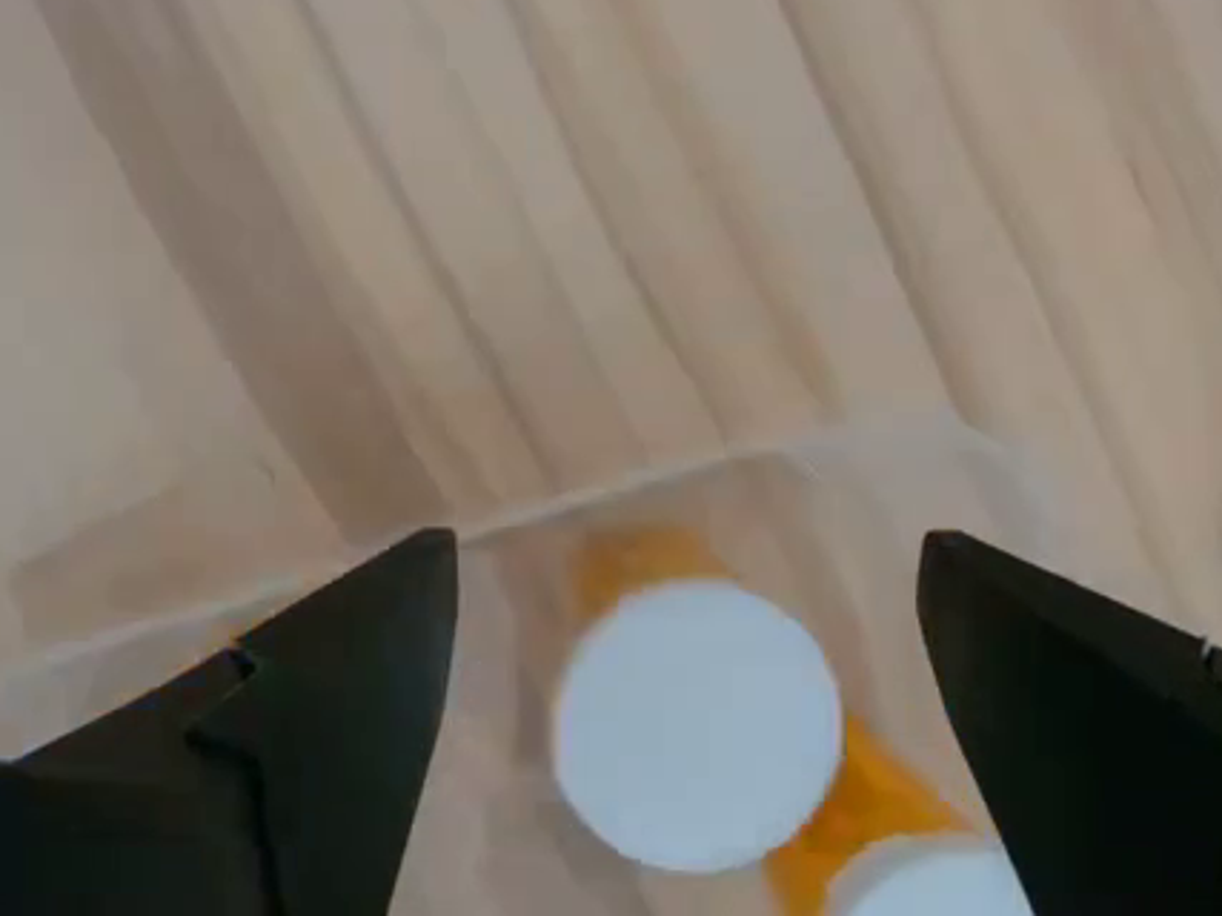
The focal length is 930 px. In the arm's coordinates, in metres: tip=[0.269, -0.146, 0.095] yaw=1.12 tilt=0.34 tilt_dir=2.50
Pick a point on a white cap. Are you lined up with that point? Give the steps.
White cap: pixel (696, 702)
Where the gripper would land: (628, 475)
Error right in the image: about 0.005 m
Error up in the image: about -0.029 m
Image right, in the arm's axes = (cos(yaw), sin(yaw)) = (cos(1.12), sin(1.12)) = (0.436, 0.900)
Image up, in the arm's axes = (-sin(yaw), cos(yaw)) = (-0.900, 0.436)
Move = error right * image right + error up * image up = 0.005 * (0.436, 0.900) + (-0.029) * (-0.900, 0.436) = (0.028, -0.008) m
Target = tip + move = (0.269, -0.146) + (0.028, -0.008) = (0.297, -0.154) m
Length of the move = sqrt(0.028^2 + (-0.008)^2) = 0.029 m
Lined up (within 0.02 m)? 0.029 >= 0.02, so no
